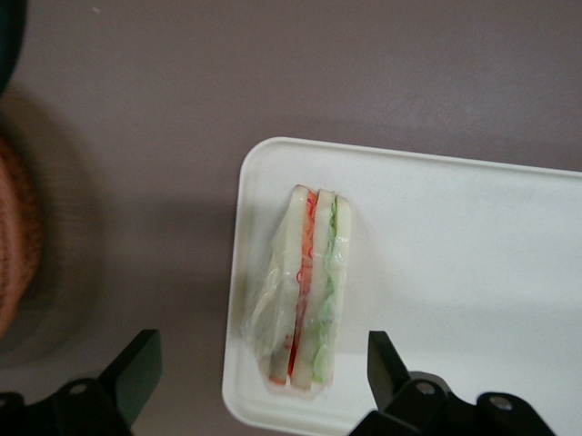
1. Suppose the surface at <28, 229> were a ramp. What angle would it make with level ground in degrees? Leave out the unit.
73
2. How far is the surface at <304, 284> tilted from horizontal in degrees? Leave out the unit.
36
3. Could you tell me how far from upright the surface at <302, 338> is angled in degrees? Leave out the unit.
65
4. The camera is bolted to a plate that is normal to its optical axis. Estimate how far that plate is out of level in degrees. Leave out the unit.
12
